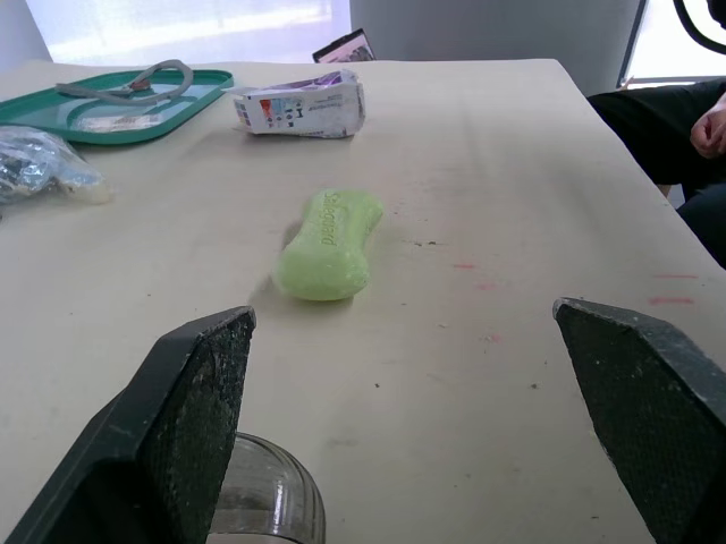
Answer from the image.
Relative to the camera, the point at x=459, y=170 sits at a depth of 33 cm.
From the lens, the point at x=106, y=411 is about 6 cm away.
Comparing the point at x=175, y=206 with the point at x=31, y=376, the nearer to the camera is the point at x=31, y=376.
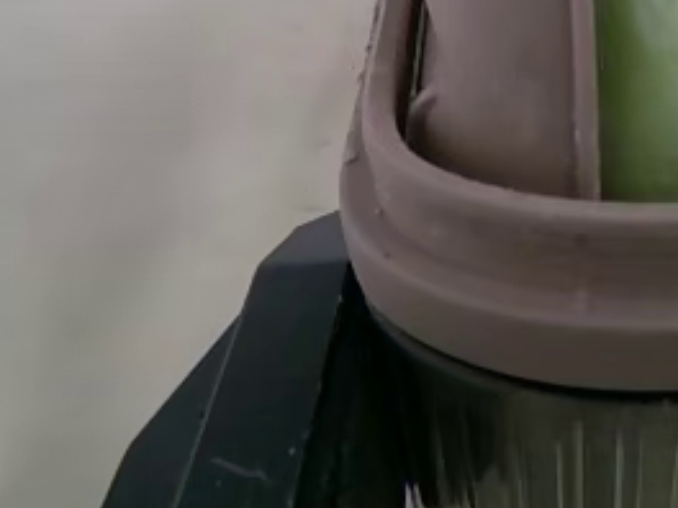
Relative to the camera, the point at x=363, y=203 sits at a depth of 7 cm.
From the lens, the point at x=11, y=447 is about 18 cm away.
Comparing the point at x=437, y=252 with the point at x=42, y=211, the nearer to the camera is the point at x=437, y=252.
